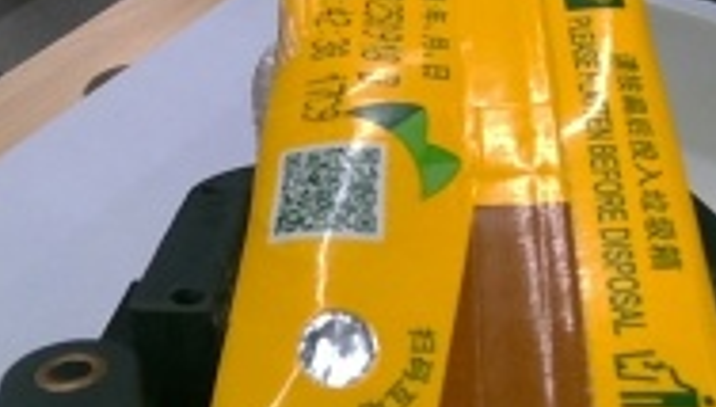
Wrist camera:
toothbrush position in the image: Not in the image
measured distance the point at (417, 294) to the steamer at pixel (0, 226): No steamer in view
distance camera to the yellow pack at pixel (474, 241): 7.6 centimetres
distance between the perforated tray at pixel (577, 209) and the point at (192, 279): Not found
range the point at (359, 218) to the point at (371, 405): 1.8 centimetres
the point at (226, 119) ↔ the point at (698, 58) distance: 25.9 centimetres
